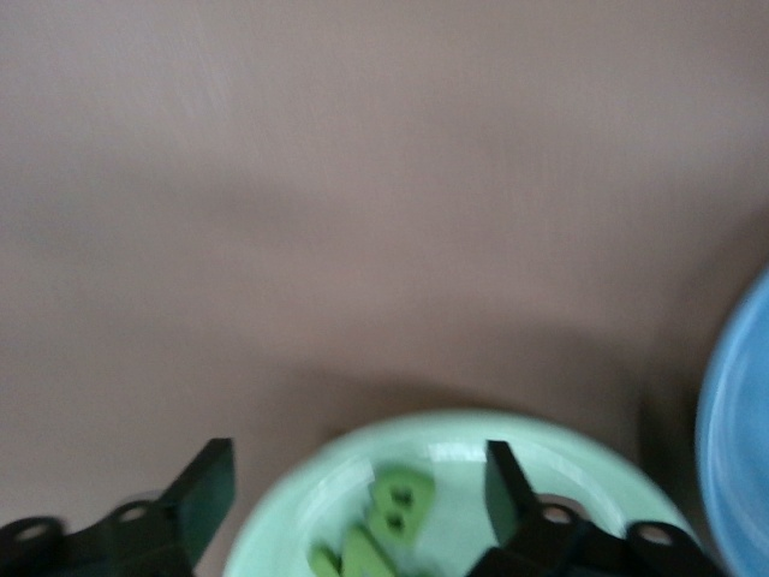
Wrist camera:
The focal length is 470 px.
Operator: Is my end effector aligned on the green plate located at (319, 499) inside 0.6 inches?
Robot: no
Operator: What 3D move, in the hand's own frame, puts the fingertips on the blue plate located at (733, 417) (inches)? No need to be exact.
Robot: 6 inches right, 1 inch up, 0 inches forward
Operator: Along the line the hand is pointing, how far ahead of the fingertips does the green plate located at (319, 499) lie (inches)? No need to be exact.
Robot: 1 inch
